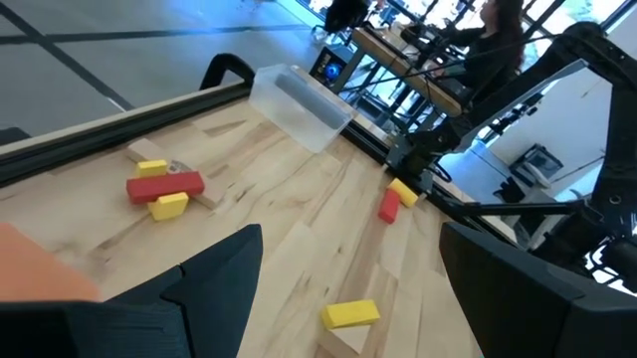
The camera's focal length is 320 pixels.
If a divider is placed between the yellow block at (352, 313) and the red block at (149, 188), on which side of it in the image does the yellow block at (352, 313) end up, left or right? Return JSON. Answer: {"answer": "right"}
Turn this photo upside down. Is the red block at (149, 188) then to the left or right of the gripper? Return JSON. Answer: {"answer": "right"}
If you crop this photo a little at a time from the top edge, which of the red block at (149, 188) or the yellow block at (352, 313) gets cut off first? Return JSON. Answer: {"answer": "the red block"}
